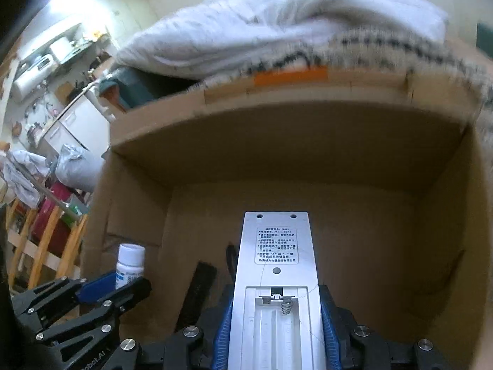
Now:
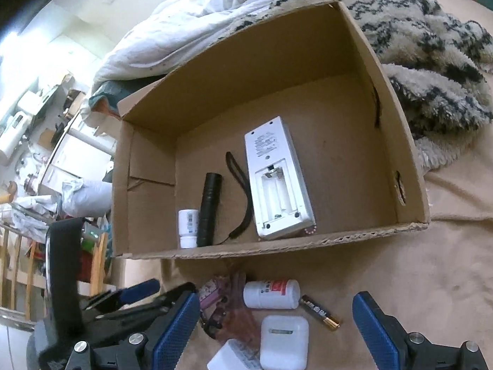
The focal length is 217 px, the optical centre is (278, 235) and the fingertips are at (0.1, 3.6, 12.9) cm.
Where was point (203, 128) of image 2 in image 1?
[208, 186]
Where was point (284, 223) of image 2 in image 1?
out of view
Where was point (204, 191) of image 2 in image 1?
[192, 282]
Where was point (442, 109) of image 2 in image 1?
out of view
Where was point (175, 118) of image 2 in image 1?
[177, 167]
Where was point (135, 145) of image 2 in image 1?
[119, 191]
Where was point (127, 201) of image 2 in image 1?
[100, 264]
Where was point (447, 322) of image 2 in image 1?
out of view
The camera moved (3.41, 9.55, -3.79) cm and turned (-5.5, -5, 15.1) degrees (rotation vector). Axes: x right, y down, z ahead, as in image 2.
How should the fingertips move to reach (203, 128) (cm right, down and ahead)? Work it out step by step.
Match in image 1: (208, 186)
Lens distortion: too large to triangulate
Depth by eye ≈ 26.2 cm
Right of the camera ≈ -10.4 cm
Down from the camera ≈ -14.9 cm
From the fingertips = (right, down, depth) - fingertips = (-10.4, -14.9, 26.2) - (0.1, 3.6, 12.9) = (-10.5, -18.5, 13.3) cm
Between the fingers? no
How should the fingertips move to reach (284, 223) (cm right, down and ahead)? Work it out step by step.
Match in image 1: out of view, so can't triangulate
Depth by eye ≈ 16.7 cm
Right of the camera = (x - centre x) × depth / focal length = (284 - 278) × 16.7 / 217 = 0.5 cm
Down from the camera = (y - centre y) × depth / focal length = (223 - 235) × 16.7 / 217 = -0.9 cm
From the fingertips = (right, down, depth) - fingertips = (0.5, -0.9, 16.7) - (0.1, 3.6, 12.9) = (0.4, -4.5, 3.8) cm
Between the fingers? no
